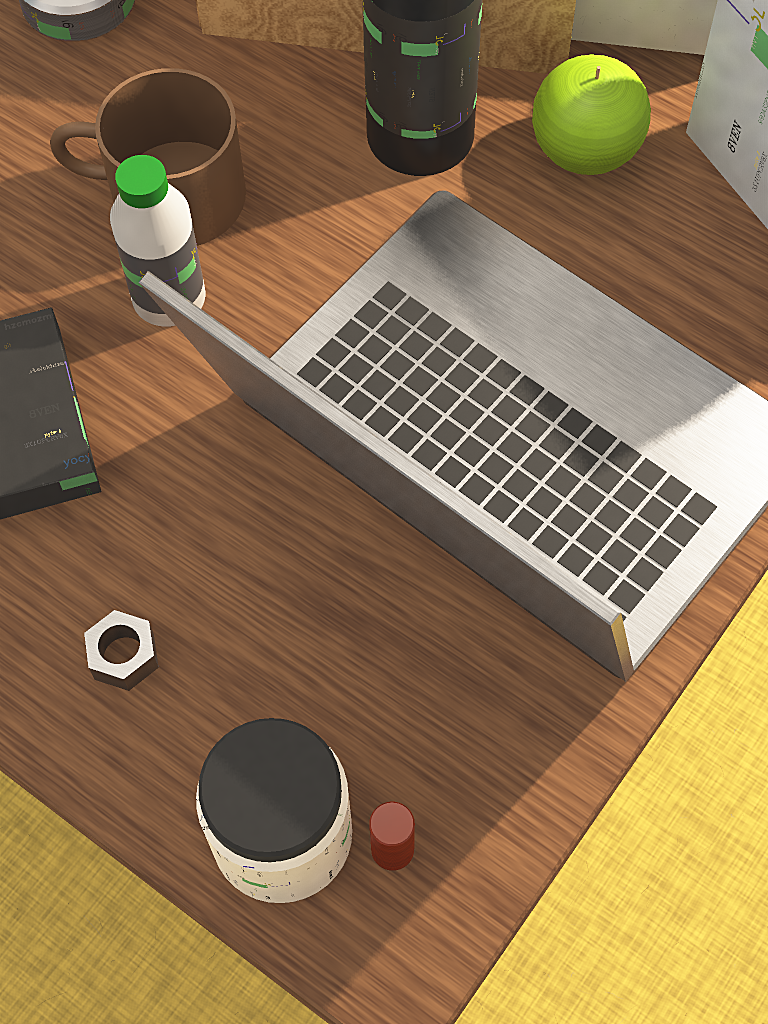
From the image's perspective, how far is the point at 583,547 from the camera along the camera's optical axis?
97.7cm

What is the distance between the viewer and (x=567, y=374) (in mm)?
1031

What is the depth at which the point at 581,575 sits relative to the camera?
969 mm

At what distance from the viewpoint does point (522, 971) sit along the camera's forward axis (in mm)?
1537

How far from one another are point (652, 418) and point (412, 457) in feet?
0.507

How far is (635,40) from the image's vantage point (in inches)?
45.02

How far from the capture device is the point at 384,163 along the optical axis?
1121 mm

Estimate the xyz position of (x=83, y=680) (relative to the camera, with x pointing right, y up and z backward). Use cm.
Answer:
(-17.9, -10.0, -95.5)

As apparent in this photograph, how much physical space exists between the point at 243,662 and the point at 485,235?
33.7cm

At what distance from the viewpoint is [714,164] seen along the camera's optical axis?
1.116 m

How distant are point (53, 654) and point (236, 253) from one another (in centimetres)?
30.6

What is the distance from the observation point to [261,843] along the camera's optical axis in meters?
0.812

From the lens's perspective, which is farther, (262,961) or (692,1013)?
(692,1013)

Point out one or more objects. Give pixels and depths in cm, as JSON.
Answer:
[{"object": "nut", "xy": [113, 632], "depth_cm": 95.6}, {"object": "mug", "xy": [172, 134], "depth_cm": 112.0}]

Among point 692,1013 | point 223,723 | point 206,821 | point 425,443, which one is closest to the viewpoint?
point 206,821

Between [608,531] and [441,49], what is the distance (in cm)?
31.9

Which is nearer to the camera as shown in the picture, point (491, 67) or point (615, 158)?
point (615, 158)

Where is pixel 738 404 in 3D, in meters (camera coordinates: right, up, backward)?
(0.225, 0.068, -1.020)
